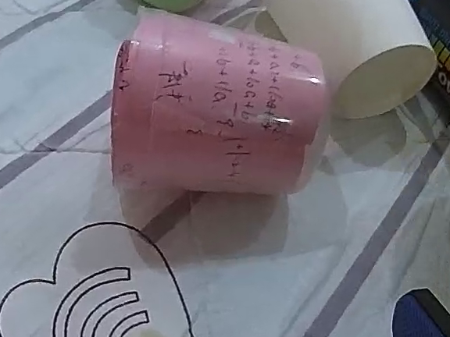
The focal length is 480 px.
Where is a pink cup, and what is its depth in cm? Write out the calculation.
Pixel: (219, 119)
Endpoints: (202, 191), (232, 29)
Apparent span = sqrt((232 - 202)^2 + (191 - 29)^2) = 165 px
Physical span ≈ 5.4 cm
Depth = focal length * physical span / apparent span = 480 * 5.4 / 165 = 15.7 cm
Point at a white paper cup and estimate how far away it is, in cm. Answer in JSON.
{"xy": [340, 10], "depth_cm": 18.3}
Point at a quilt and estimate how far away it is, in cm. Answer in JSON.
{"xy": [109, 314], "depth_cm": 15.2}
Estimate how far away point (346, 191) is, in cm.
18.7
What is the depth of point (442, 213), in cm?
18.3
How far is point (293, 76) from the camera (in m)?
0.150
